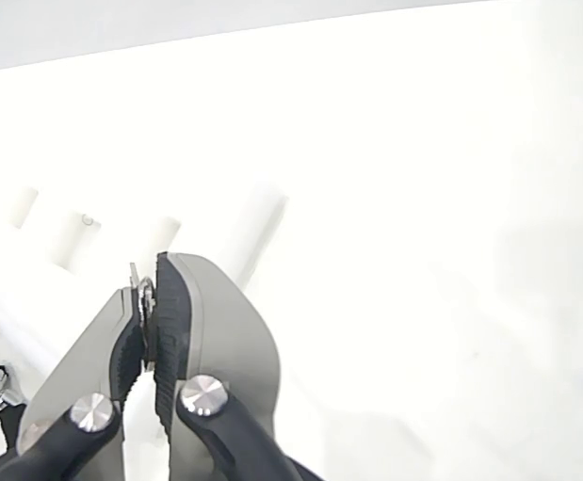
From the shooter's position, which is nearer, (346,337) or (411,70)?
(346,337)

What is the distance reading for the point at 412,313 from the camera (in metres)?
0.281

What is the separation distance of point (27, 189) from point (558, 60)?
42.5 cm

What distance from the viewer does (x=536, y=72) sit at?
12.34 inches

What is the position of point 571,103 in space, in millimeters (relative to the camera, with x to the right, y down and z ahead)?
(154, -76, 300)

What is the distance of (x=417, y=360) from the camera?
272 mm

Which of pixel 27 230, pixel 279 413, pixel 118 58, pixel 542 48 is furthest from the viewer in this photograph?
pixel 118 58

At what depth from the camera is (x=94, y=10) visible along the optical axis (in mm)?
1558

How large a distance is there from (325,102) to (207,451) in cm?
31.0

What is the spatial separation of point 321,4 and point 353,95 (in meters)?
0.982

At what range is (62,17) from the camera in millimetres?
1620

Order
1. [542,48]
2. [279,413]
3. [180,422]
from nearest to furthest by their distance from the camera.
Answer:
[180,422]
[279,413]
[542,48]

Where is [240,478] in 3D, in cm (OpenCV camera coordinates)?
(-0.8, 3.9, 7.0)

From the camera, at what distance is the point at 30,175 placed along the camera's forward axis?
40.5cm

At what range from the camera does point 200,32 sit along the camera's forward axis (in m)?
1.317

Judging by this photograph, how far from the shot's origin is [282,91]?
37.0 centimetres

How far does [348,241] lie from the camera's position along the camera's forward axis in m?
0.309

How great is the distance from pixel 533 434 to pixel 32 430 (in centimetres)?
24.6

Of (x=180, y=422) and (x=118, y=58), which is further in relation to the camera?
(x=118, y=58)

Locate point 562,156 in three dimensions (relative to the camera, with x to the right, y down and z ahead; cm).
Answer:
(14.5, -4.5, 29.0)

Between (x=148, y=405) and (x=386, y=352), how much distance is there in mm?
170

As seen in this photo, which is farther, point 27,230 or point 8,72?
point 8,72

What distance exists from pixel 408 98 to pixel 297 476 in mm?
300
